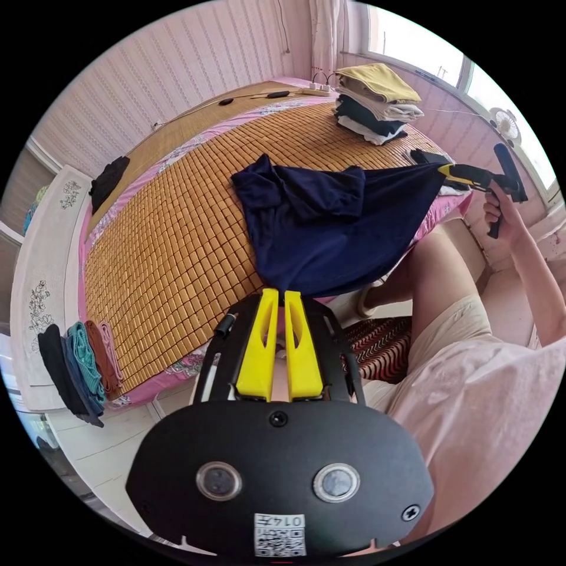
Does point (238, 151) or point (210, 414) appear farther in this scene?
point (238, 151)

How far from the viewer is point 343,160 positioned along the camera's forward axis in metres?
0.544

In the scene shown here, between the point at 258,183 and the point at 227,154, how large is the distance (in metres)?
0.337

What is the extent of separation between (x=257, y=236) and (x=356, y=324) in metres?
0.748

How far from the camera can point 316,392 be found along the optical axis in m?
0.061

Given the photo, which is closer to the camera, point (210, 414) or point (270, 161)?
point (210, 414)

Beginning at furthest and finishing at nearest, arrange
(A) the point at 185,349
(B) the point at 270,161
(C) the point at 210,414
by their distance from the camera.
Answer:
1. (B) the point at 270,161
2. (A) the point at 185,349
3. (C) the point at 210,414

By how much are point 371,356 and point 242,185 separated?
2.394 ft

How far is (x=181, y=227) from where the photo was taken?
21.39 inches

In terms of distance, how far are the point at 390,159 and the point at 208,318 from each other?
98.8 centimetres

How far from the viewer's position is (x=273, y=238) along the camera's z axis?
47.3cm

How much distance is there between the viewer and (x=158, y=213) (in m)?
0.576

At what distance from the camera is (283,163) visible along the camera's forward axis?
56.7 centimetres

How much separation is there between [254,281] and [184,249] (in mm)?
298

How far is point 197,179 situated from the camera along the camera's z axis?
596 millimetres

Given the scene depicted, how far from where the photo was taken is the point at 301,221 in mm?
475

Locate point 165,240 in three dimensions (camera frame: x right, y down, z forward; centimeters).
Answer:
(-47.8, -18.7, 53.8)

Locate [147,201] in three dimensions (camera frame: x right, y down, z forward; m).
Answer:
(-0.727, -0.446, 0.612)

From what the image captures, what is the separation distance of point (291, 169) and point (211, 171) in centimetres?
37.6

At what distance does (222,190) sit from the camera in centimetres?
56.7

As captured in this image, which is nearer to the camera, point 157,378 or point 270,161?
point 157,378

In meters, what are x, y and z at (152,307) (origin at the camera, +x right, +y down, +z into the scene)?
(-0.484, 0.072, 0.485)

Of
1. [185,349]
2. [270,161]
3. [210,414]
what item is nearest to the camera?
[210,414]
